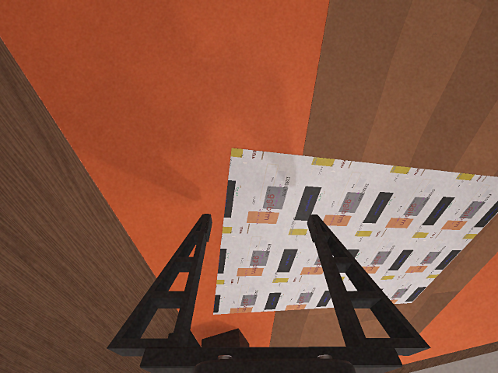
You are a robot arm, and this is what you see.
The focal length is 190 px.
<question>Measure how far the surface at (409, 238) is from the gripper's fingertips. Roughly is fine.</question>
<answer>19 cm</answer>
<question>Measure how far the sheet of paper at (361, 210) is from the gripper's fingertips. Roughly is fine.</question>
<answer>10 cm</answer>
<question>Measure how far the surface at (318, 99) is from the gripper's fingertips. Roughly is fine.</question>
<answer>9 cm</answer>
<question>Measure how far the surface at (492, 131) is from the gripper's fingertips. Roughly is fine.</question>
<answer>20 cm</answer>
